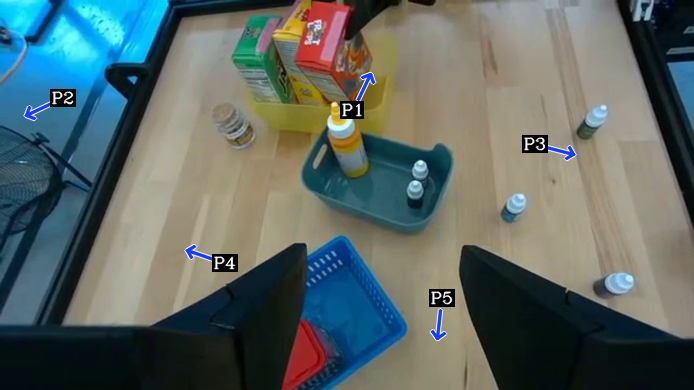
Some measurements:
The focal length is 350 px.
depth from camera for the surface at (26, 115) Approximately 1968 mm
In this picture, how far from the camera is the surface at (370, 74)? Approximately 486 mm
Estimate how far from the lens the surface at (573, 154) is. Approximately 412 mm
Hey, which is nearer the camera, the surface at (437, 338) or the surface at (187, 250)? The surface at (437, 338)
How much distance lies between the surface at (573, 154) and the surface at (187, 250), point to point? Approximately 488 mm
